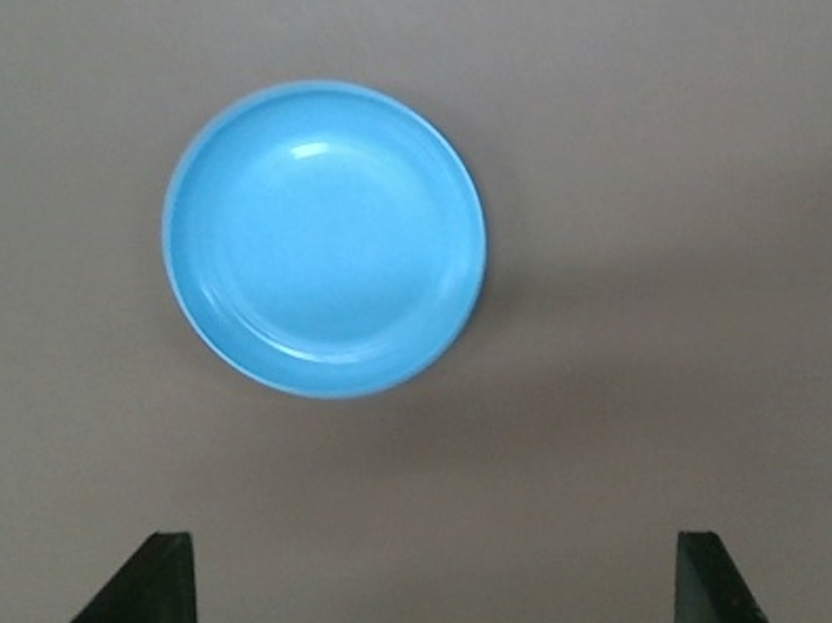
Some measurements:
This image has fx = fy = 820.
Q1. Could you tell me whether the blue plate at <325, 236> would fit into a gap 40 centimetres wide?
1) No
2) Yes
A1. 2)

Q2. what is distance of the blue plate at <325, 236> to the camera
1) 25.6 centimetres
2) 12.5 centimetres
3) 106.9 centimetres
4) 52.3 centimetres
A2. 4)

